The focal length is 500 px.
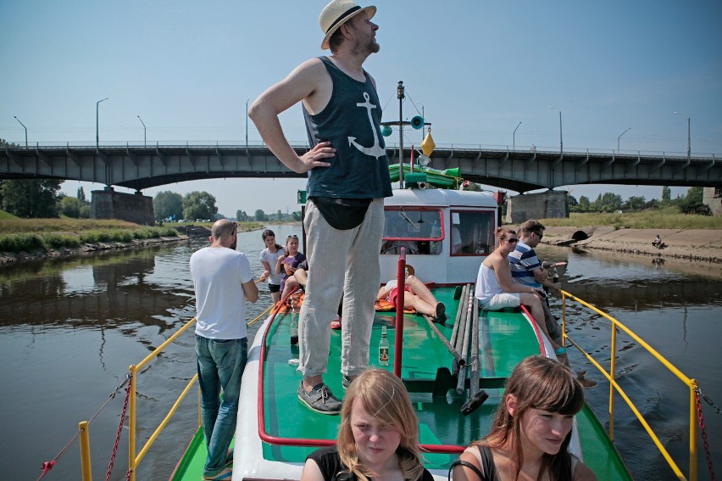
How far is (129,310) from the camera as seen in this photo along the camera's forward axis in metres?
17.8

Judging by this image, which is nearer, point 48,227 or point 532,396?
point 532,396

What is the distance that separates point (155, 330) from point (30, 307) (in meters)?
6.55

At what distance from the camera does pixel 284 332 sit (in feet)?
19.9

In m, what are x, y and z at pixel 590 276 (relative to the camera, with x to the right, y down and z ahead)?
(12.29, 1.91, 27.02)

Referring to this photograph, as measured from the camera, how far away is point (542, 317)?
675cm

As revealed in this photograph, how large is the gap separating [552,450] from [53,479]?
23.5 ft

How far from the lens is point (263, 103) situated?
3115 millimetres

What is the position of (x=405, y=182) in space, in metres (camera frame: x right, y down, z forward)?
(0.78, -1.01, 8.79)

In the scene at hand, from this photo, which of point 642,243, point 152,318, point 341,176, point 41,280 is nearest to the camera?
point 341,176

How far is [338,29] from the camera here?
3.37m

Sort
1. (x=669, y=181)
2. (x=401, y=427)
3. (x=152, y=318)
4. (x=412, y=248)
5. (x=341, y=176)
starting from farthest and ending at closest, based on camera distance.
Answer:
(x=669, y=181)
(x=152, y=318)
(x=412, y=248)
(x=341, y=176)
(x=401, y=427)

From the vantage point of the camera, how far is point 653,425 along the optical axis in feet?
26.9

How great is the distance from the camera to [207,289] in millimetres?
4262

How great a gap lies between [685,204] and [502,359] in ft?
291

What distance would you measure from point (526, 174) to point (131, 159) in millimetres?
35276

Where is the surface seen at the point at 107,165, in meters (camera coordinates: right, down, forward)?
(-22.51, -6.61, 44.69)

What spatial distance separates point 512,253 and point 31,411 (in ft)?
28.2

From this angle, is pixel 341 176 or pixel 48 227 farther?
pixel 48 227

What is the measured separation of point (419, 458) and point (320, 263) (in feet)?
5.03

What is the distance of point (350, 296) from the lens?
144 inches

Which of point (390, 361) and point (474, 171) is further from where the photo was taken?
point (474, 171)

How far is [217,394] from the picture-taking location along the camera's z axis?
14.6 feet
